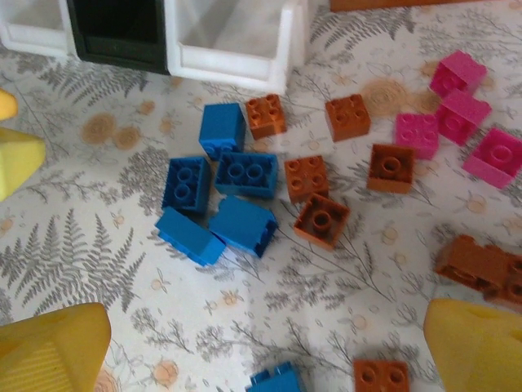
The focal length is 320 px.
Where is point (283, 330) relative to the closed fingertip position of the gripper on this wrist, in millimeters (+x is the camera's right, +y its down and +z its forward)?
(13, 61, 136)

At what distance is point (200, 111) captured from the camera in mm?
324

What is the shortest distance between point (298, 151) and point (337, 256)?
9.8 cm

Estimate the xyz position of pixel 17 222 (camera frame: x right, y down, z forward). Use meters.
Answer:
(-0.243, 0.026, 0.311)

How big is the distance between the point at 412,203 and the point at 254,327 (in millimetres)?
154

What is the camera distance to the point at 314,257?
0.805 ft

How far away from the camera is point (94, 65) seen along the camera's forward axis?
383mm

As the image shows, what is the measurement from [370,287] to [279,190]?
0.104m

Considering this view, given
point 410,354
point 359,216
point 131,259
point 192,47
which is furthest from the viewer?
point 192,47

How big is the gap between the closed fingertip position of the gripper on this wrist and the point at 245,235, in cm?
13.7

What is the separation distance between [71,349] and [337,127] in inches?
9.32

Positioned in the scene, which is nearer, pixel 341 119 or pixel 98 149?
pixel 341 119

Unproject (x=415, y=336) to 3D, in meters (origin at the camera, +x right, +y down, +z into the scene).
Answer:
(0.102, 0.095, 0.212)

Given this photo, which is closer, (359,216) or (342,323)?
(342,323)

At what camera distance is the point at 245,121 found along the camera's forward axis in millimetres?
301

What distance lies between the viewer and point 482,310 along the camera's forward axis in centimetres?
8.3

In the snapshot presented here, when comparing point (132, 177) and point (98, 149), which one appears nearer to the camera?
point (132, 177)

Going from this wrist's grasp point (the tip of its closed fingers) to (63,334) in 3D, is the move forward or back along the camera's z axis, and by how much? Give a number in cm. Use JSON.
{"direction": "back", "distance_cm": 1.9}

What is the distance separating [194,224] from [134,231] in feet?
0.253

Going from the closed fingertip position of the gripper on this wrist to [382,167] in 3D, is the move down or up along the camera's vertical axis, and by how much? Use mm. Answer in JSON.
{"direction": "up", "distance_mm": 57}

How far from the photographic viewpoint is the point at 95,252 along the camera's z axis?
282 mm

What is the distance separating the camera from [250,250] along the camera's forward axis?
227 mm

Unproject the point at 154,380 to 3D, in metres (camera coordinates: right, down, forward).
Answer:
(-0.079, 0.135, 0.231)

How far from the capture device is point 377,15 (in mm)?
331

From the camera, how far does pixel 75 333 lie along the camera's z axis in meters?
0.079

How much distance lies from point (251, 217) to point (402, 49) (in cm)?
22.6

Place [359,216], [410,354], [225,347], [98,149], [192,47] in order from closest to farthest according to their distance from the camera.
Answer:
[410,354] → [225,347] → [359,216] → [192,47] → [98,149]
